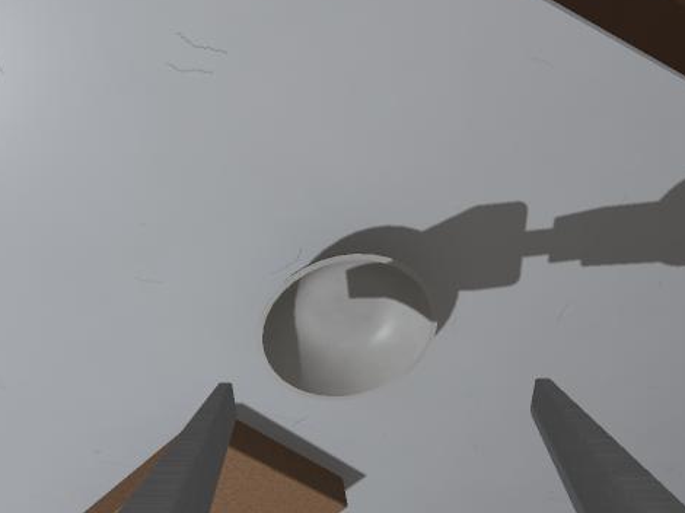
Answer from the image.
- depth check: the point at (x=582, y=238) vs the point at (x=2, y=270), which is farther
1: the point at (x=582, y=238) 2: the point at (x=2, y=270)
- 1
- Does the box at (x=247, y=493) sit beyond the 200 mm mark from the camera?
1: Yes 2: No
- 1
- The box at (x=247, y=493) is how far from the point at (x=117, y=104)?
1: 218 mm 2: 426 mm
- 1
